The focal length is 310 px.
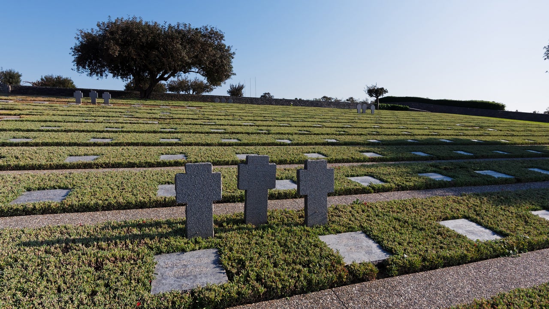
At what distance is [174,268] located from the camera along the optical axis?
277cm

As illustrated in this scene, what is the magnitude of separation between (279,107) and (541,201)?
24182 millimetres

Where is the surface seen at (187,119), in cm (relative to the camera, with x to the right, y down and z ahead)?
(-415, -164, 1474)

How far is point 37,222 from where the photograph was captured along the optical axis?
3691mm

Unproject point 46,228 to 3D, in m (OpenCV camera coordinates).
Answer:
(-2.51, 0.82, 3.42)

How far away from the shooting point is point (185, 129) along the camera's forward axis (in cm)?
1157

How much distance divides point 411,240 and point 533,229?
1.75m

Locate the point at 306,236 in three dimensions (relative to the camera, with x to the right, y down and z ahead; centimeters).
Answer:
(36, 92, 346)

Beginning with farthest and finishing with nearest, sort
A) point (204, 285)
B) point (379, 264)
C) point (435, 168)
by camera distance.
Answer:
point (435, 168), point (379, 264), point (204, 285)

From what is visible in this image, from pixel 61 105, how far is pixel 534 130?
1099 inches

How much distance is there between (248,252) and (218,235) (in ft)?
1.67

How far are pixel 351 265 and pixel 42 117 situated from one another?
45.7 feet

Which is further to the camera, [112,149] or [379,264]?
[112,149]

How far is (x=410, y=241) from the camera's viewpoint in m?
3.41

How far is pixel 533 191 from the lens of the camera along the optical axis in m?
5.55

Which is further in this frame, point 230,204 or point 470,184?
point 470,184

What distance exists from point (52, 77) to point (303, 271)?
53990 mm

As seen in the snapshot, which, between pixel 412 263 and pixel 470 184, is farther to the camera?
pixel 470 184

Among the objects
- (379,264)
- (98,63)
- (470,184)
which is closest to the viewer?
(379,264)

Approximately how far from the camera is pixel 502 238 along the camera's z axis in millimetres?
3594

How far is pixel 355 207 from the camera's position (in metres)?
4.46

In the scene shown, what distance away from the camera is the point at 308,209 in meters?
3.68

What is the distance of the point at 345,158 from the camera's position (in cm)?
788
